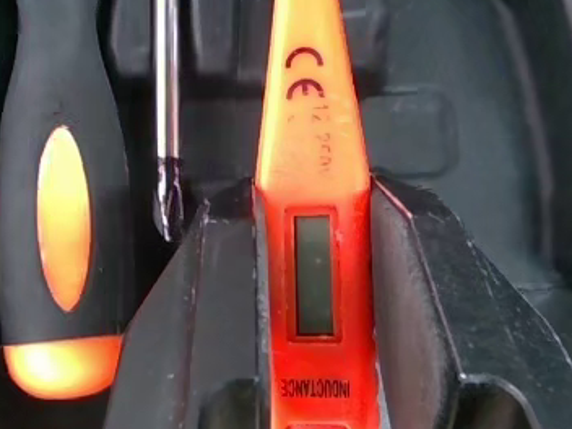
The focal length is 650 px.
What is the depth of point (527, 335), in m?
0.06
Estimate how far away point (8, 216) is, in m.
0.11
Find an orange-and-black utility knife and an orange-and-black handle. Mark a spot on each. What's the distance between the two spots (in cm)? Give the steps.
Orange-and-black utility knife: at (314, 168), depth ≈ 9.2 cm
Orange-and-black handle: at (64, 212), depth ≈ 10.6 cm
Difference in the image plane ≈ 4.1 cm
Depth difference = 10.6 - 9.2 = 1.4 cm
Distance = sqrt(difference in the image plane^2 + depth difference^2) = sqrt(4.1^2 + 1.4^2) = 4.3 cm
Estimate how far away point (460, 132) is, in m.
0.14
